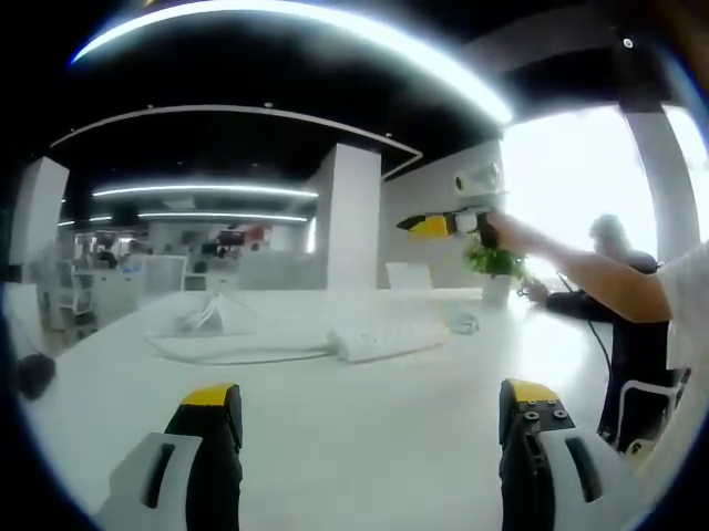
[request] What's the depth of the white desk at (366,443) in this frame? Use inches.
[reply] 5.5
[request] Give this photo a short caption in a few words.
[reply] Robot gripper view of a bright office
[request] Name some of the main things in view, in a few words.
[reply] Desk, power strip, plant, gripper, people, chairs
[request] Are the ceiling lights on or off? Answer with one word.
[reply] On
[request] what is distance of pixel (342,477) to the camera
Use inches.
[reply] 4.1
[request] Camera distance of pixel (384,218)? Use inches.
[reply] 137.2
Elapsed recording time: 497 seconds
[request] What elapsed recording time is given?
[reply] 497 seconds
